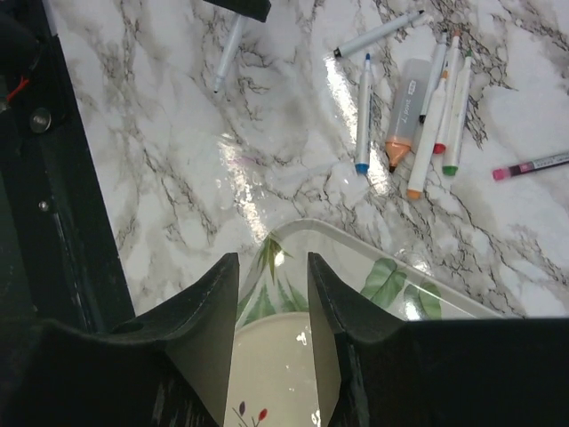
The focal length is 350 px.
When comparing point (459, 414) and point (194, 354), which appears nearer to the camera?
point (459, 414)

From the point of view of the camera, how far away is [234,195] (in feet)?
1.16

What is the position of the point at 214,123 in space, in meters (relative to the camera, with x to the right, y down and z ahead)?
(-0.075, -0.096, 0.363)

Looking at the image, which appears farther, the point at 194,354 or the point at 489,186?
the point at 489,186

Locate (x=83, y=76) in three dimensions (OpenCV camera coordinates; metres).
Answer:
(-0.239, -0.163, 0.405)

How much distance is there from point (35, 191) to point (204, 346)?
16.96 inches

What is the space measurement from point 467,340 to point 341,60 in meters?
0.35

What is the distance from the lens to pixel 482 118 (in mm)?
305

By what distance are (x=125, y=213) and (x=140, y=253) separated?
4.7cm

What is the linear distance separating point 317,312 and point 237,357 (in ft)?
0.84

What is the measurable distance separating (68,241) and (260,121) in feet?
0.84

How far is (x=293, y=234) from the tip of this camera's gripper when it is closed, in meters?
0.19

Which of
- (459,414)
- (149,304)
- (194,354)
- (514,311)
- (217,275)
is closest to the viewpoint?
(459,414)

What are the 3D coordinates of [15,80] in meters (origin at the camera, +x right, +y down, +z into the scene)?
(-0.327, -0.162, 0.416)

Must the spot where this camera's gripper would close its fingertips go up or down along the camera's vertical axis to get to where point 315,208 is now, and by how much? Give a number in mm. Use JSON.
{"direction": "up", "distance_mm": 26}

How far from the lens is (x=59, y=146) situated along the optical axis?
0.41 meters

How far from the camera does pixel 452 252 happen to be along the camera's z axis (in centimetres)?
30.5

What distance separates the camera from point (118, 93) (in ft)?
1.29

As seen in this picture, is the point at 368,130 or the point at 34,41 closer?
the point at 368,130

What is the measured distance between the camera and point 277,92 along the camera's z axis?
35.0 centimetres

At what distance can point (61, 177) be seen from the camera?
15.81 inches

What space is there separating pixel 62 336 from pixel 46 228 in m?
0.44

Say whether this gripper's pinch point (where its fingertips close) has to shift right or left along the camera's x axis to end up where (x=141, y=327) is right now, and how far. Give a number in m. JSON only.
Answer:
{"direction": "left", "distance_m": 0.025}

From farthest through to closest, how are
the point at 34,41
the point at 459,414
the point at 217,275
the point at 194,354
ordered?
the point at 34,41, the point at 217,275, the point at 194,354, the point at 459,414

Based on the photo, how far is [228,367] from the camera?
0.401ft

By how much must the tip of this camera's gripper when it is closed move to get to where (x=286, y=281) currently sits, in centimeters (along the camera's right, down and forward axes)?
(0.6, 4.3, 18.3)

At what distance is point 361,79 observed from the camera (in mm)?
324
